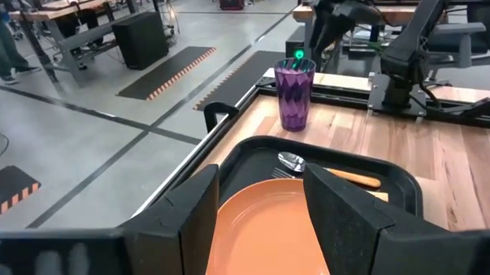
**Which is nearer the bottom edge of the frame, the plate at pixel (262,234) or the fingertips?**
the plate at pixel (262,234)

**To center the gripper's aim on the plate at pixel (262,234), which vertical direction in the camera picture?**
down

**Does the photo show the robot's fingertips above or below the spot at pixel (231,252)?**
above

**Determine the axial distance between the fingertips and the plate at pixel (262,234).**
approx. 243 mm

